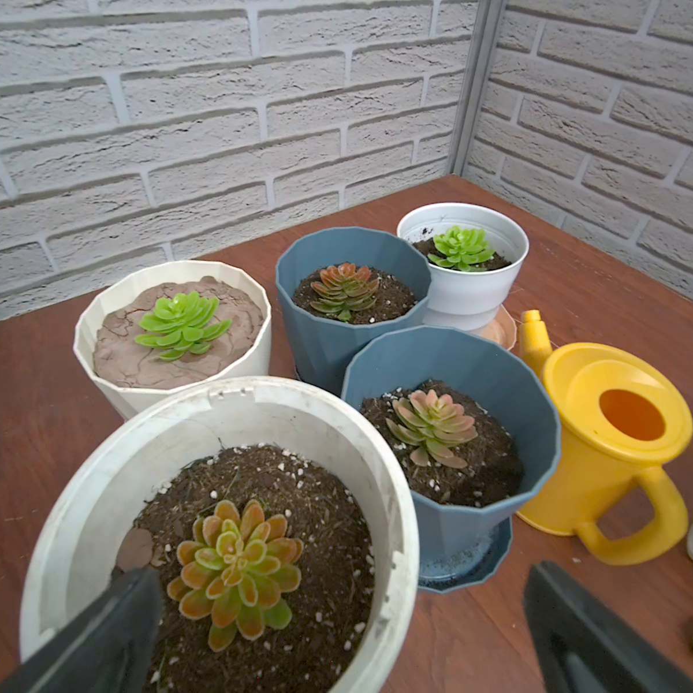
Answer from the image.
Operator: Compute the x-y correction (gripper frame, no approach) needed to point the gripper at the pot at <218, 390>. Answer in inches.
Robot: Aligning the claw with the pot at <218, 390> in the gripper's frame takes 2.8 in to the left and 1.1 in down.
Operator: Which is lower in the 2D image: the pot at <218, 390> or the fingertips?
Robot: In the 2D image, the fingertips appear lower than the pot at <218, 390>.
